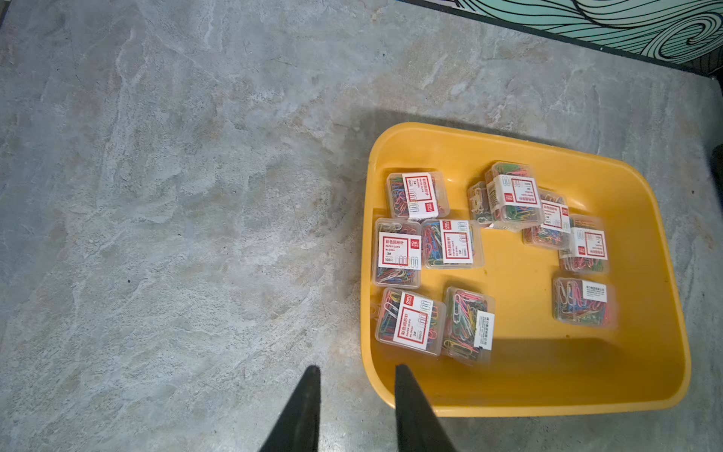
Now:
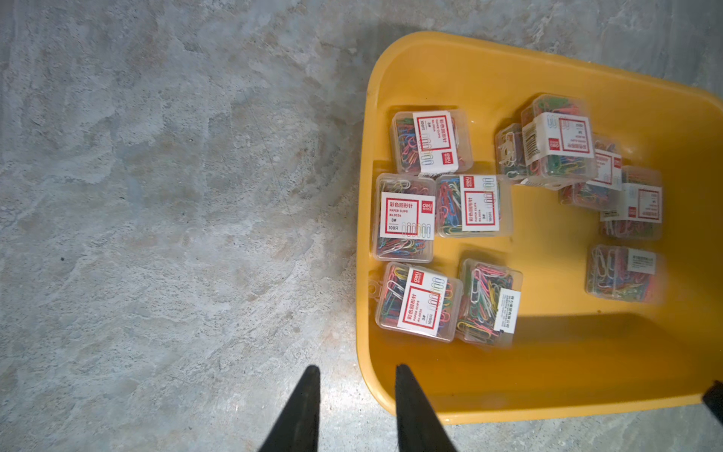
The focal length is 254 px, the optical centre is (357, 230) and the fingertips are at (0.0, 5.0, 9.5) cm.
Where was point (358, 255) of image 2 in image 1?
[362, 281]
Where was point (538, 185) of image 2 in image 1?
[502, 228]
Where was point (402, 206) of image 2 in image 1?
[395, 243]
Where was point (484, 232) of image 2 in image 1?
[461, 264]
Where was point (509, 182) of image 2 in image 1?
[480, 226]
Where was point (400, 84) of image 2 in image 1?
[393, 154]
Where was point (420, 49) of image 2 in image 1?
[408, 133]
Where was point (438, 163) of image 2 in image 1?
[422, 211]
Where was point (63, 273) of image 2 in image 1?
[128, 292]
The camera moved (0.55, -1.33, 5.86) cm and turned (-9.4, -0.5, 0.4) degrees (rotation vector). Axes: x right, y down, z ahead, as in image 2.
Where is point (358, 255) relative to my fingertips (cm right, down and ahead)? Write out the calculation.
Match in image 1: (362, 281)
Lens distortion: small, but non-square pixels can throw off triangulation
Depth by eye ≈ 15.9 cm
Right of the camera ≈ 0.1 cm
Down from the camera ≈ 1.4 cm
From the fingertips = (right, down, depth) - fingertips = (0.1, 1.4, 15.9) - (0.0, 5.0, 9.5) = (0.1, -3.6, 6.4) cm
Between the fingers? no
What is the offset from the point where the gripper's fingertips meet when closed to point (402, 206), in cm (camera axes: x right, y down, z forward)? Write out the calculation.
Match in image 1: (395, 243)
Lens distortion: small
With the camera's turn undone = (395, 243) rotated by (9.4, 0.5, -0.4) degrees = (397, 201)
Shift in x = 397 - 402 = -5 px, too small to triangulate
Depth by eye ≈ 21.5 cm
Right of the camera ≈ 3.9 cm
Down from the camera ≈ -1.9 cm
From the fingertips = (right, down, depth) - fingertips = (3.9, -1.9, 21.5) - (0.0, 5.0, 9.5) = (3.9, -6.9, 12.0) cm
Between the fingers? no
